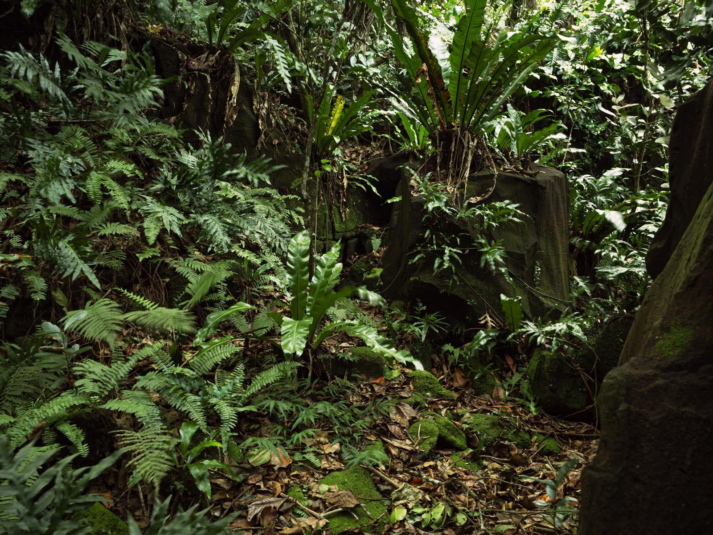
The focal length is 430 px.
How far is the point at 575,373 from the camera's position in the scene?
125 inches

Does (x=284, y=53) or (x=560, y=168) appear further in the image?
(x=560, y=168)

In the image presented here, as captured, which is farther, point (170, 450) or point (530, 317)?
point (530, 317)

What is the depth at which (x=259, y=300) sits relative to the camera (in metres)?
3.61

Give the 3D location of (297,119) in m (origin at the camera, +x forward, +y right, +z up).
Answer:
(5.08, -0.70, 1.74)

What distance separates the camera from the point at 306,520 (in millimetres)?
2035

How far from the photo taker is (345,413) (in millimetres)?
2752

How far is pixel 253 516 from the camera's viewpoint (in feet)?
6.58

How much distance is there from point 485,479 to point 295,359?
136cm

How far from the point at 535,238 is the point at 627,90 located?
463 centimetres

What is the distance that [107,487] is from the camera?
2.06 metres

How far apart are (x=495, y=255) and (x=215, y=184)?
8.08 ft

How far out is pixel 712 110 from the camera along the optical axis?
81.5 inches

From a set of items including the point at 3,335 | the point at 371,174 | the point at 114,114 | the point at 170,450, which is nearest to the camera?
the point at 170,450

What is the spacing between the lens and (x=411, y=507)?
7.15 feet

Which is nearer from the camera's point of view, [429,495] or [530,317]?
[429,495]

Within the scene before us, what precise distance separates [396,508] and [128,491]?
1.29 metres

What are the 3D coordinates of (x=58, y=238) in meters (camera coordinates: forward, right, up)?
(2.53, -1.75, 0.17)

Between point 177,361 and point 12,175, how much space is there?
1738 millimetres

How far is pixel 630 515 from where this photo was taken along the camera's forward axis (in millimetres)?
1329

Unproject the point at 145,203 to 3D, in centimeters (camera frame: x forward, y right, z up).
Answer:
(328, -160, 49)

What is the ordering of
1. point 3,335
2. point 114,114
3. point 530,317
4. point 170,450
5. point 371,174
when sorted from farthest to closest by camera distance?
point 371,174 → point 530,317 → point 114,114 → point 3,335 → point 170,450

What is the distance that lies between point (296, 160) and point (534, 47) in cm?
261
